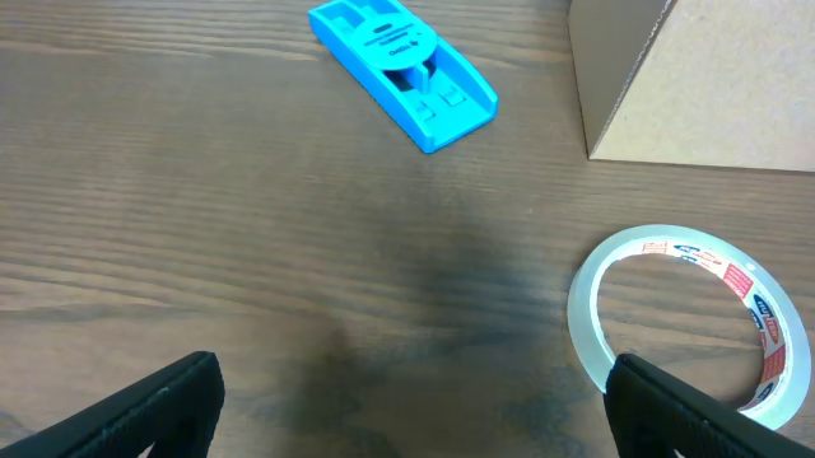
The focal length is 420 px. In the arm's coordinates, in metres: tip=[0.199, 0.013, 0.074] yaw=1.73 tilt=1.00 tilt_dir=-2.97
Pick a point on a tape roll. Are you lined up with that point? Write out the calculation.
Tape roll: pixel (680, 242)
Going straight down, the gripper lands at: (412, 420)
Offset right in the picture ≈ 0.128 m
Offset up in the picture ≈ 0.076 m
Picture right, in the arm's axes = (cos(yaw), sin(yaw)) = (cos(1.73), sin(1.73)) = (-0.159, 0.987)
Picture up, in the arm's axes = (-sin(yaw), cos(yaw)) = (-0.987, -0.159)
Move = offset right × picture right + offset up × picture up = 0.128 × (-0.159, 0.987) + 0.076 × (-0.987, -0.159) = (-0.095, 0.114) m
Target = tip + move = (0.199, 0.013) + (-0.095, 0.114) = (0.104, 0.127) m
Length of the move = √((-0.095)² + 0.114²) = 0.148 m
Lined up (within 0.02 m)? 0.148 ≥ 0.02, so no
